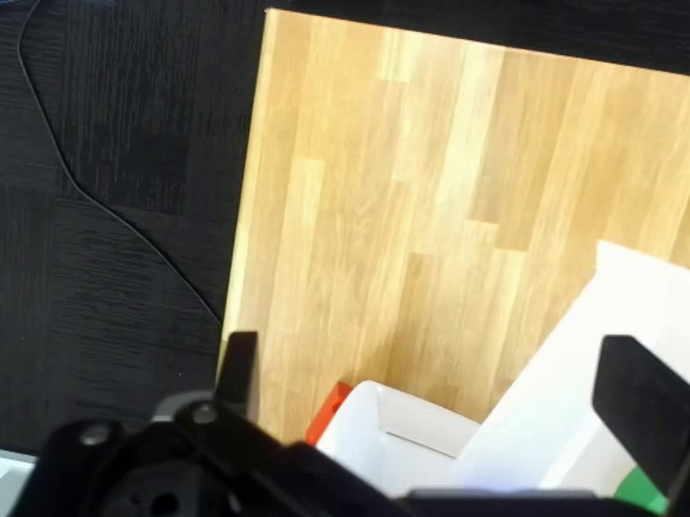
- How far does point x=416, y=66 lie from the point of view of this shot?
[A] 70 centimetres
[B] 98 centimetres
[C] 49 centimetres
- C
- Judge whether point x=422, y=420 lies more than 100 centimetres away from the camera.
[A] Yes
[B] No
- B
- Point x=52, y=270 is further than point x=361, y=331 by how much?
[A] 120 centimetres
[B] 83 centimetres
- B
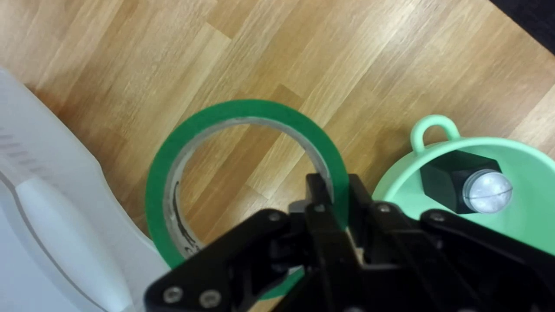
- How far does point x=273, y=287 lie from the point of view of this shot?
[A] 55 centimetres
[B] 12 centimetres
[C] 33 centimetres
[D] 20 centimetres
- B
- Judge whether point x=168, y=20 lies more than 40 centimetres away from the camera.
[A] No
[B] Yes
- A
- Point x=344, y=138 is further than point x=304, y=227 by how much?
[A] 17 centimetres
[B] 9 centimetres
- A
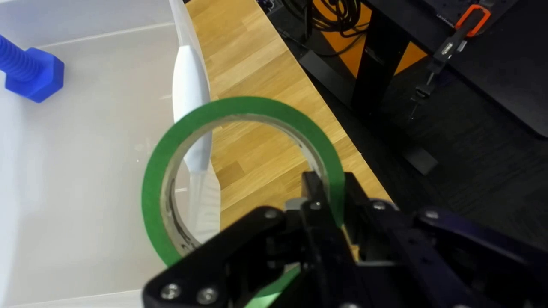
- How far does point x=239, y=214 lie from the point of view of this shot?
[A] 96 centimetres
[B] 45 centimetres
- B
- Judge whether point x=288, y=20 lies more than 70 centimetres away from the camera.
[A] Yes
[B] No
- A
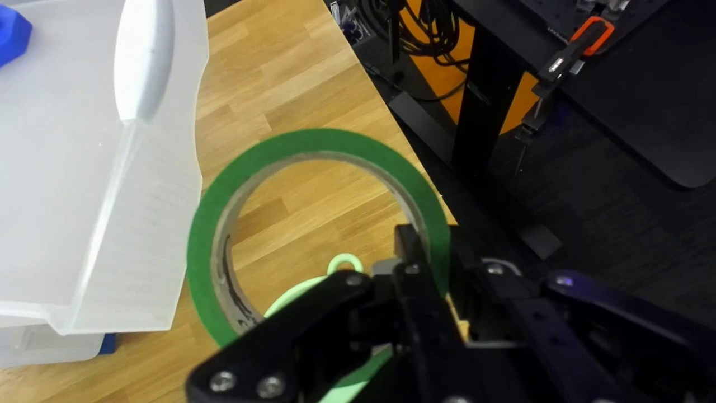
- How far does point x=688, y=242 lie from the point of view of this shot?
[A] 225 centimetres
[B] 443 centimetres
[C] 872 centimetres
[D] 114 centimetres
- D
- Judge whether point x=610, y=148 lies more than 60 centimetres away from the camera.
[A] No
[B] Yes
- B
